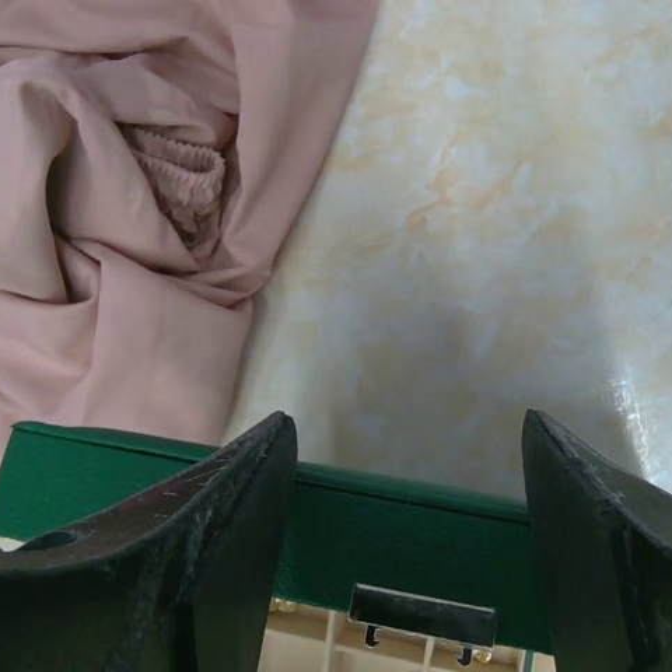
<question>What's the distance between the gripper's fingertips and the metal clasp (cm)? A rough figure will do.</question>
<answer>around 4 centimeters</answer>
